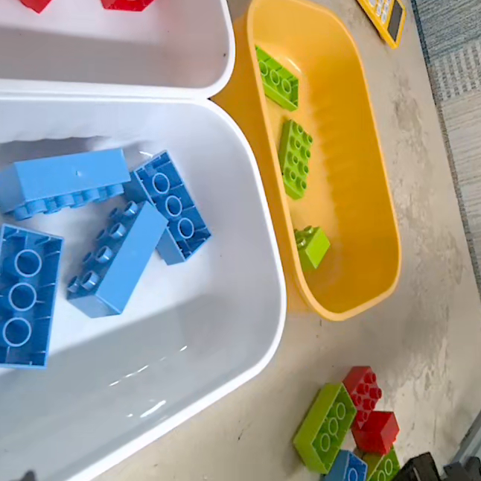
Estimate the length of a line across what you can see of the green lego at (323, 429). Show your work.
Actual size: about 7.1 cm
Endpoints: (306, 464), (344, 388)
Size in the image = sqrt((344 - 306)^2 + (464 - 388)^2) = 85 px
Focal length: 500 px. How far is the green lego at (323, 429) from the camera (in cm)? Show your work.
Distance = focal length * actual size / size in the image = 500 * 7.1 / 85 = 41.8 cm
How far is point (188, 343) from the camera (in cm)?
34.1
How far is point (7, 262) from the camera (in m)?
0.247
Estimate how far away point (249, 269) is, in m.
0.344
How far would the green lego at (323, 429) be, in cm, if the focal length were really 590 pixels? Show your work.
Distance = focal length * actual size / size in the image = 590 * 7.1 / 85 = 49.3 cm
